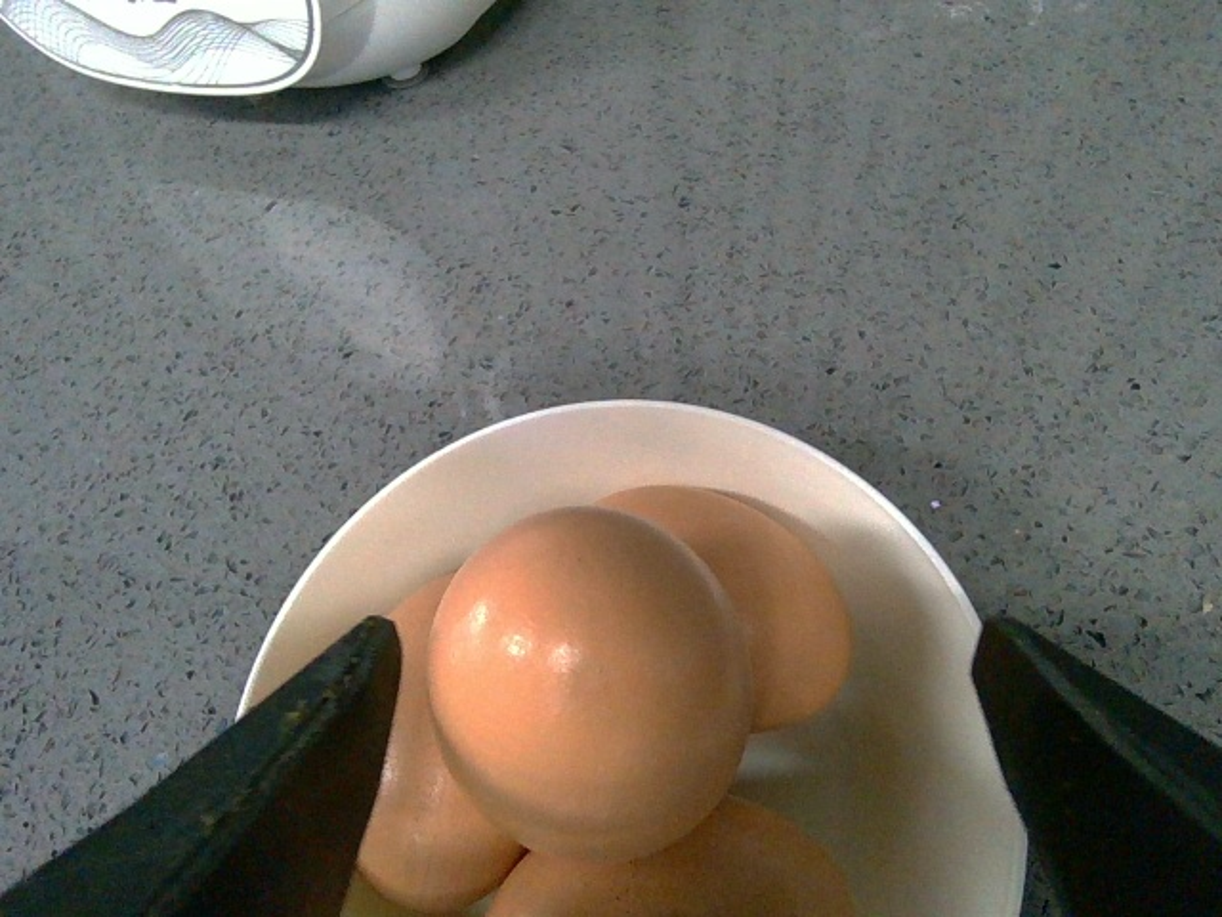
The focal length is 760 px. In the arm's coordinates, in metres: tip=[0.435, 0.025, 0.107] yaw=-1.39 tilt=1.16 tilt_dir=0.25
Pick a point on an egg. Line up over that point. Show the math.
Egg: at (592, 667)
Spot straight below the gripper: (672, 638)
Offset right in the picture ≈ -0.009 m
Offset up in the picture ≈ -0.010 m
Picture right, in the arm's axes = (cos(yaw), sin(yaw)) = (cos(-1.39), sin(-1.39)) = (0.180, -0.984)
Picture up, in the arm's axes = (-sin(yaw), cos(yaw)) = (0.984, 0.180)
Move = offset right * picture right + offset up * picture up = -0.009 * (0.180, -0.984) + (-0.010) * (0.984, 0.180) = (-0.011, 0.007) m
New position = tip + move = (0.435, 0.025) + (-0.011, 0.007) = (0.424, 0.032) m
Length of the move = sqrt((-0.011)^2 + 0.007^2) = 0.013 m
Already lined up (within 0.02 m)? 0.013 < 0.02, so yes
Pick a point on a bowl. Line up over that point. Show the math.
Bowl: at (936, 831)
Spot straight below the gripper: (672, 638)
Offset right in the picture ≈ 0.035 m
Offset up in the picture ≈ -0.019 m
Picture right, in the arm's axes = (cos(yaw), sin(yaw)) = (cos(-1.39), sin(-1.39)) = (0.180, -0.984)
Picture up, in the arm's axes = (-sin(yaw), cos(yaw)) = (0.984, 0.180)
Move = offset right * picture right + offset up * picture up = 0.035 * (0.180, -0.984) + (-0.019) * (0.984, 0.180) = (-0.012, -0.038) m
New position = tip + move = (0.435, 0.025) + (-0.012, -0.038) = (0.423, -0.013) m
Length of the move = sqrt((-0.012)^2 + (-0.038)^2) = 0.040 m
Already lined up (within 0.02 m)? 0.040 >= 0.02, so no
